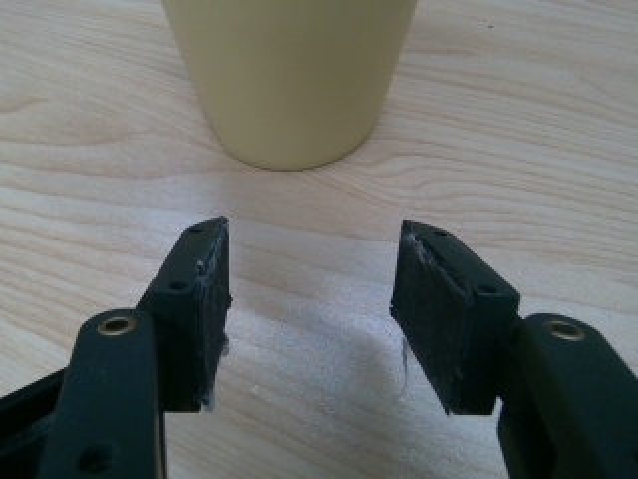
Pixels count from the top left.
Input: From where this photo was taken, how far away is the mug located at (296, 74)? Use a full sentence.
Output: The camera's distance to the mug located at (296, 74) comes out to 4.7 inches.
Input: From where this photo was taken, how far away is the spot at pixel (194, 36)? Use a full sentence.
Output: The camera's distance to the spot at pixel (194, 36) comes out to 4.6 inches.
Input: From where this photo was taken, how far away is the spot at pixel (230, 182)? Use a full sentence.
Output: The camera's distance to the spot at pixel (230, 182) comes out to 6.1 inches.
